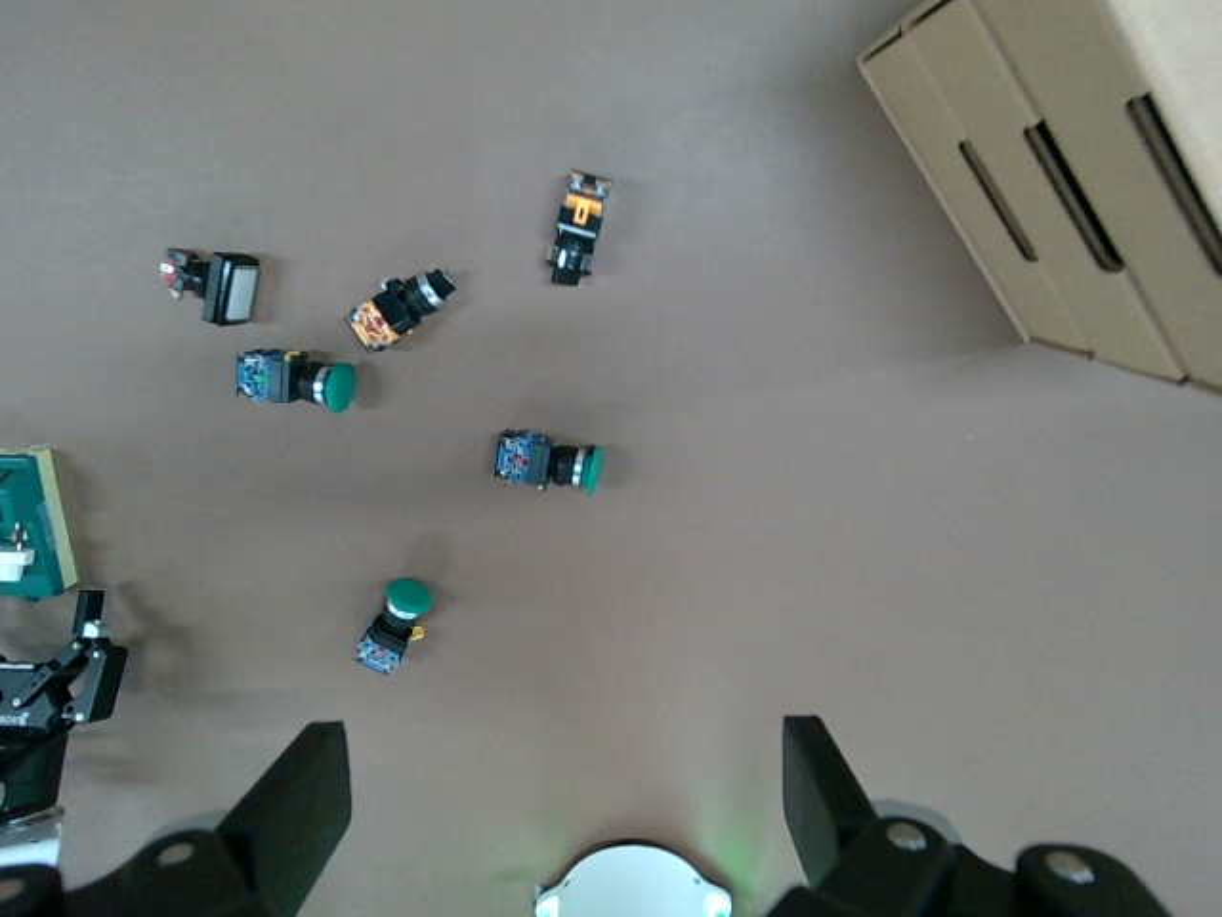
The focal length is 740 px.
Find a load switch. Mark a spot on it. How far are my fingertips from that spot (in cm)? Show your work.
Where the fingertips would meet: pixel (566, 730), depth ≈ 16.4 cm
Load switch: pixel (37, 520), depth ≈ 57.7 cm
Ahead = object depth - fingertip depth = 57.7 - 16.4 = 41.3 cm
Right of the fingertips ≈ -44.5 cm
Down from the fingertips ≈ -1.3 cm
Straight-line distance = √(ahead² + right² + down²) = √(41.3² + (-44.5)² + (-1.3)²) = 60.7 cm
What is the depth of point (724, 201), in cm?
52.4
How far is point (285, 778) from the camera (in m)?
0.124
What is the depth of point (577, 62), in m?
0.497
